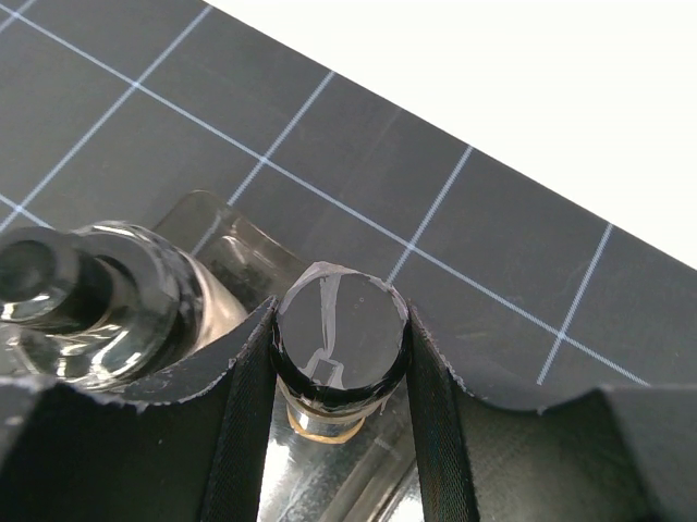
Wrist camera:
Q: Checking: how far is the point at [664, 345] from my camera right now?
(A) 25.5 centimetres (B) 119.1 centimetres (C) 55.1 centimetres
A: A
Q: I need to know if the point at [71, 108] is closer than 10 centimetres to the camera.
(A) No (B) Yes
A: A
Q: Work out how much farther the point at [160, 159] lies from the camera than the point at [205, 431] does.
(A) 19.9 centimetres (B) 38.6 centimetres
A: A
Q: Guess how far the point at [218, 207] is from the lens.
(A) 43.6 centimetres (B) 72.5 centimetres (C) 26.3 centimetres
A: C
Q: Straight-line distance, the point at [160, 159] to the point at [71, 108]?
(A) 3.3 centimetres (B) 7.2 centimetres (C) 1.6 centimetres
A: B
Q: is the camera less than 70 centimetres away from the point at [658, 245]
(A) No (B) Yes
A: B
Q: Depth reading at the point at [88, 220]?
(A) 17.2 centimetres (B) 25.6 centimetres
A: B
